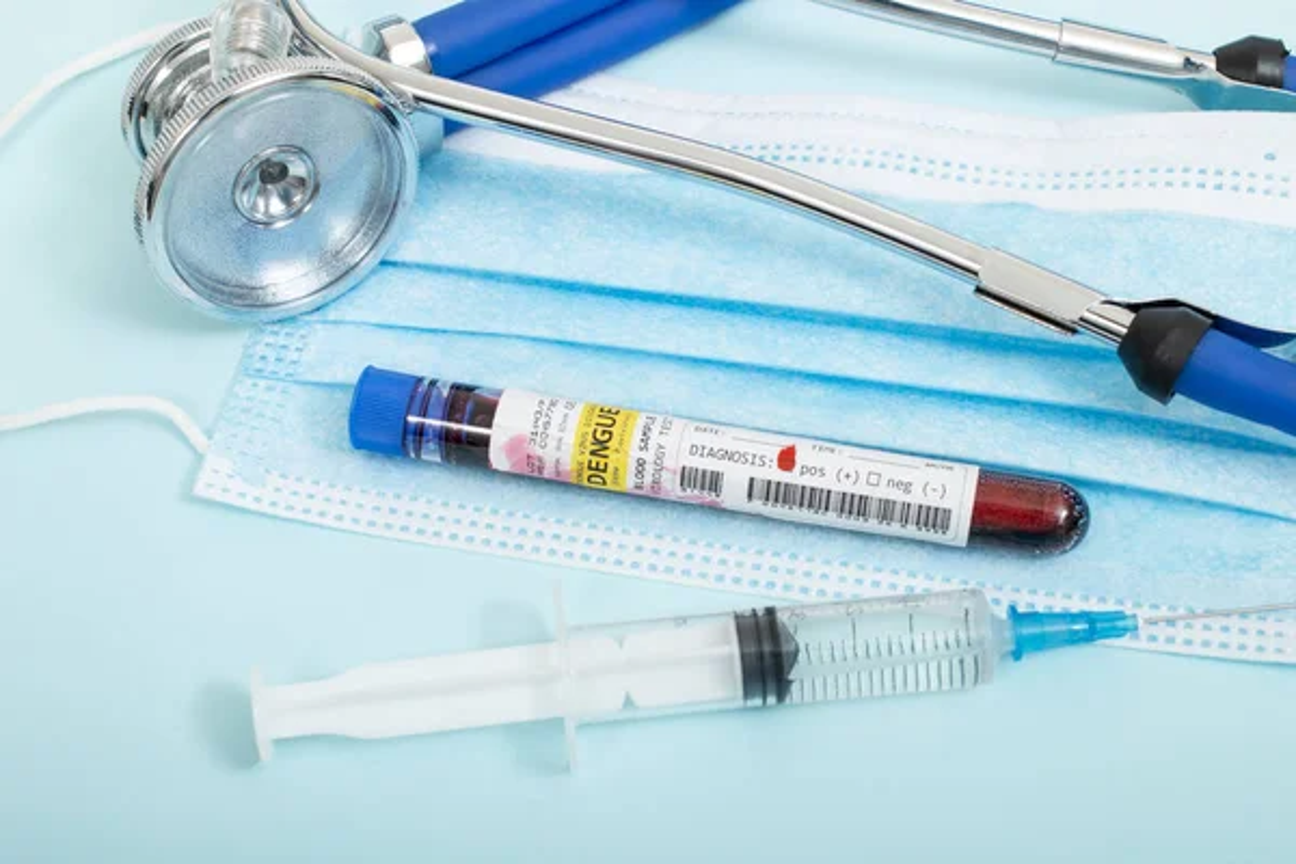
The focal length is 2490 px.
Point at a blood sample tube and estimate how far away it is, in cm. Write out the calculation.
Pixel: (713, 465)
Edge pixels: (351, 413), (1083, 523)
Size in the image = √((1083 - 351)² + (523 - 413)²) = 740 px
Actual size ≈ 10.6 cm
Distance from the camera = focal length × actual size / size in the image = 2490 × 10.6 / 740 = 35.7 cm
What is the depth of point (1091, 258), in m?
0.372
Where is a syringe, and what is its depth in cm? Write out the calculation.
Pixel: (681, 668)
Edge pixels: (253, 713), (1135, 623)
Size in the image = √((1135 - 253)² + (713 - 623)²) = 887 px
Actual size ≈ 12.1 cm
Distance from the camera = focal length × actual size / size in the image = 2490 × 12.1 / 887 = 34.0 cm
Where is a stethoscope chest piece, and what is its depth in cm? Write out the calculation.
Pixel: (268, 180)
Edge pixels: (137, 197), (417, 163)
Size in the image = √((417 - 137)² + (197 - 163)²) = 282 px
Actual size ≈ 4.2 cm
Distance from the camera = focal length × actual size / size in the image = 2490 × 4.2 / 282 = 37.1 cm
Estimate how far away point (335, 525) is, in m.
0.366
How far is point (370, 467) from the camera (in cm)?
37.0
